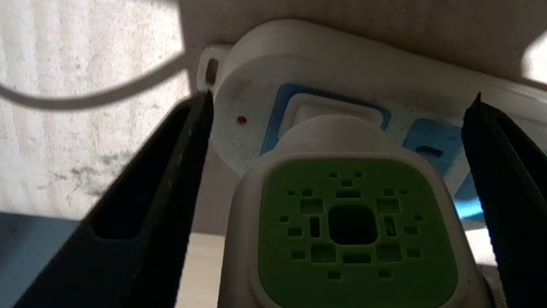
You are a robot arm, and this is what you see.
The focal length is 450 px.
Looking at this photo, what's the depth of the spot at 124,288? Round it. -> It's about 7cm away.
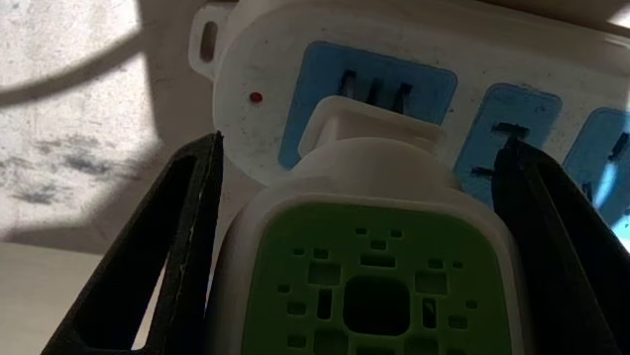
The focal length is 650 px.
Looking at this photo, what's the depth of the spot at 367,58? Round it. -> It's about 15cm away.
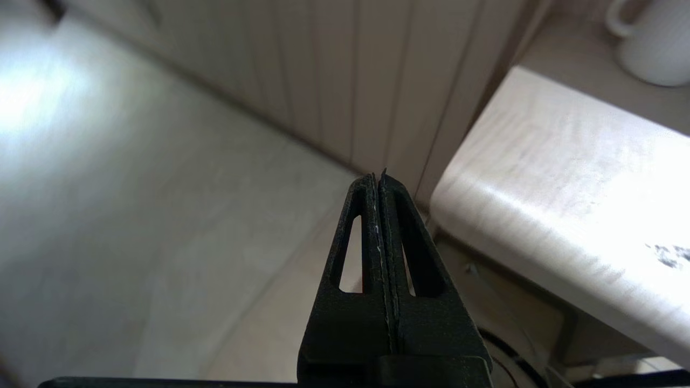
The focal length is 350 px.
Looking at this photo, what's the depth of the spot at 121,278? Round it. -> It's about 96cm away.
